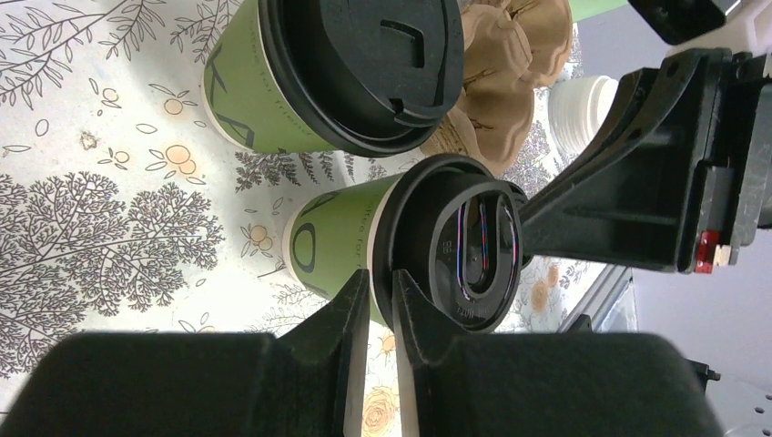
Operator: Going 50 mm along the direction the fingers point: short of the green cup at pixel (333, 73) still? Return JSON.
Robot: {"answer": false}
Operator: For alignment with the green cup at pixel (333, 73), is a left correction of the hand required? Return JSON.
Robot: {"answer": true}
